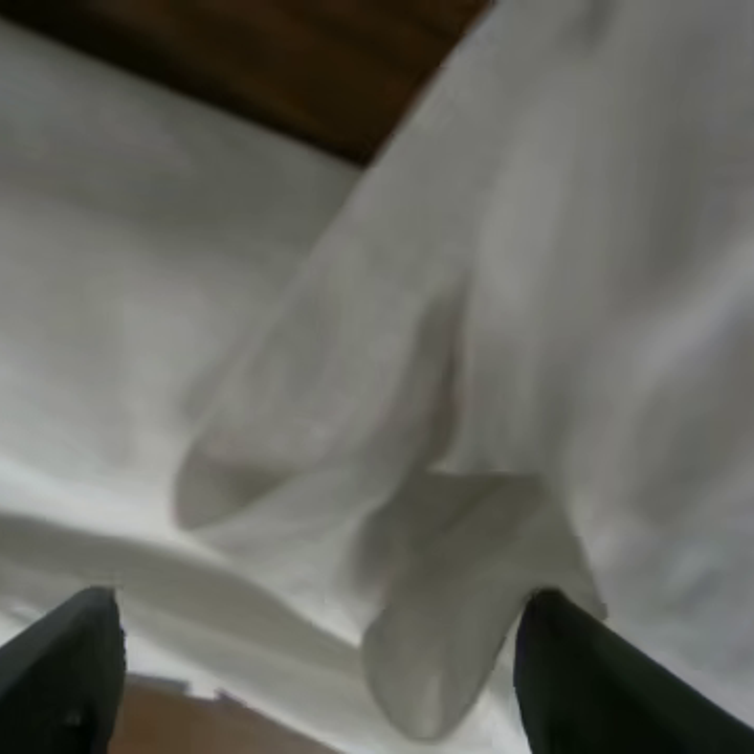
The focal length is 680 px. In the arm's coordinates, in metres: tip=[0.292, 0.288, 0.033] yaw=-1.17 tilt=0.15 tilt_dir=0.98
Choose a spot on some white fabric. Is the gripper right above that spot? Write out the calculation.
White fabric: at (583, 359)
Where the gripper would land: (328, 542)
Gap right in the picture ≈ 0.041 m
Gap up in the picture ≈ 0.032 m
Picture right, in the arm's axes = (cos(yaw), sin(yaw)) = (cos(-1.17), sin(-1.17)) = (0.390, -0.921)
Picture up, in the arm's axes = (-sin(yaw), cos(yaw)) = (0.921, 0.390)
Move = gap right · picture right + gap up · picture up = 0.041 · (0.390, -0.921) + 0.032 · (0.921, 0.390) = (0.045, -0.025) m
Target = tip + move = (0.292, 0.288) + (0.045, -0.025) = (0.337, 0.263) m
Length of the move = √(0.045² + (-0.025)²) = 0.051 m
Lined up (within 0.02 m)? 0.051 ≥ 0.02, so no
